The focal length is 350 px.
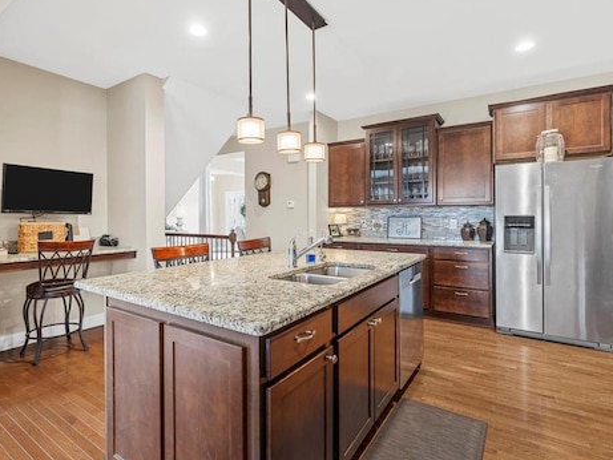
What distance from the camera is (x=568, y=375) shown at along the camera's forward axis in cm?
290

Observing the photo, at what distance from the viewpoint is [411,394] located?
2.59 meters

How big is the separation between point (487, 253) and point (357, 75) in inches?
95.9

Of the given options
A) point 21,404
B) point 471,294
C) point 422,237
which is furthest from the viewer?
point 422,237

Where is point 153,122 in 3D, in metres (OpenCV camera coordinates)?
(-1.64, -1.15, 3.69)

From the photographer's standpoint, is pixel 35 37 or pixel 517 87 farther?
pixel 517 87

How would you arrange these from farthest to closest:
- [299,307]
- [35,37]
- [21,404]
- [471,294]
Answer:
[471,294] → [35,37] → [21,404] → [299,307]

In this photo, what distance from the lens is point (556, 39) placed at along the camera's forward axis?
125 inches

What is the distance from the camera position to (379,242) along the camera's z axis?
4594 millimetres

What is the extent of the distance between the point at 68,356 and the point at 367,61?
3.97 meters

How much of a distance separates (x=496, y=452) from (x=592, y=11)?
3.21m

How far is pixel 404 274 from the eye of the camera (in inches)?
99.8

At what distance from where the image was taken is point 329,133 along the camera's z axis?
5.49 meters

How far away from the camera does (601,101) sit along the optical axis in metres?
3.55

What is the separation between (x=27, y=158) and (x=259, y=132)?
109 inches

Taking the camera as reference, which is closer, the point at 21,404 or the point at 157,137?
the point at 21,404

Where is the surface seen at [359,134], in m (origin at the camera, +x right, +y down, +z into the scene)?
(0.81, -1.47, 5.45)

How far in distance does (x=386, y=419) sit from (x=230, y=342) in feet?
5.02

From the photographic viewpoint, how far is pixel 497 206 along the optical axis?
383cm

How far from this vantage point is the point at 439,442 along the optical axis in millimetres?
2053

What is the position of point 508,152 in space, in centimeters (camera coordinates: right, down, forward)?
(225, -87, 401)

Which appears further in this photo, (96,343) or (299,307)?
(96,343)

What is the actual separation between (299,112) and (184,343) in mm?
4461
